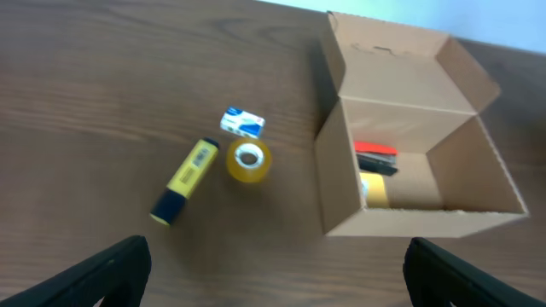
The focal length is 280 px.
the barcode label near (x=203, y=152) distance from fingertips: 26.3 cm
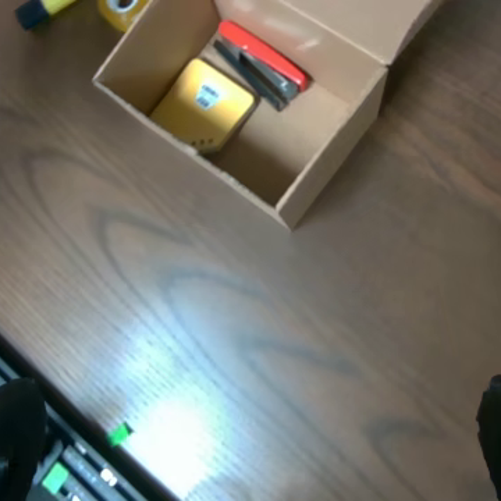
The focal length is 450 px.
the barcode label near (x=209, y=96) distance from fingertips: 38.7 cm
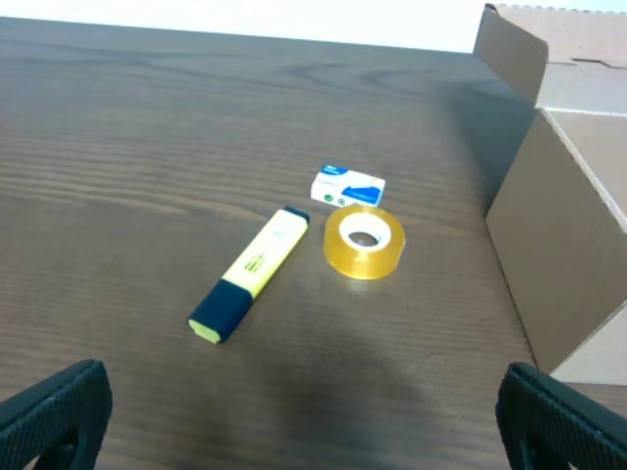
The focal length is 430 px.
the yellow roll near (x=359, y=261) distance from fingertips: 19.0 cm
